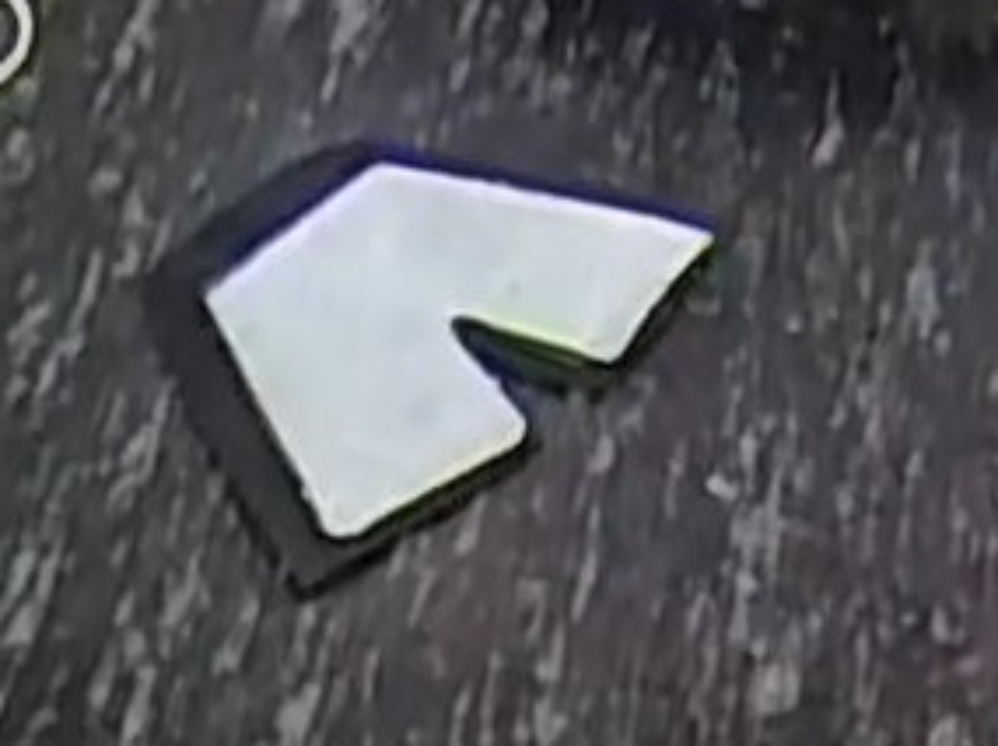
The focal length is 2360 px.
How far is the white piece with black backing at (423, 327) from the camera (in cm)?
37.3
